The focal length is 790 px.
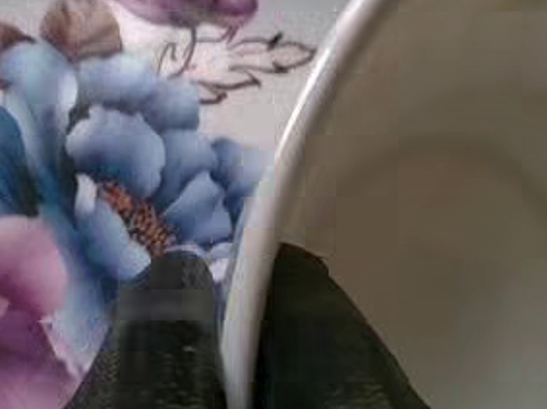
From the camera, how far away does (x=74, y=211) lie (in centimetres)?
12.9

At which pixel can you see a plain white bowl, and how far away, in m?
(538, 267), 0.139 m

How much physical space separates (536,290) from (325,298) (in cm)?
7.4

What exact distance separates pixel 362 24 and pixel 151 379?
37 millimetres

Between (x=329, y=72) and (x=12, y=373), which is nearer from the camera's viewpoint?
(x=329, y=72)

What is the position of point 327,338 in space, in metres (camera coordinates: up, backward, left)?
(-0.012, -0.071, -0.005)

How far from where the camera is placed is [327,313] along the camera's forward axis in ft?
0.242

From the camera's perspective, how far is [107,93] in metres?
0.140

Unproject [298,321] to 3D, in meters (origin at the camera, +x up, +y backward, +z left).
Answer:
(-0.011, -0.073, -0.002)

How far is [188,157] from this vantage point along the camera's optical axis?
0.142m

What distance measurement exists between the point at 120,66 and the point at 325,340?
0.289ft

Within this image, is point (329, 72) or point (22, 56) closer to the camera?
point (329, 72)

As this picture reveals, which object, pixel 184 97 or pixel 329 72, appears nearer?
pixel 329 72

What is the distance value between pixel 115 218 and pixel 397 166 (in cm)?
4.7

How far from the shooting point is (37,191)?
12.7 cm

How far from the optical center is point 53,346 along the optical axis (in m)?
0.119

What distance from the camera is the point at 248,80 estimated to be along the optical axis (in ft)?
0.506

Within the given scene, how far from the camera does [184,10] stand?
0.154 m
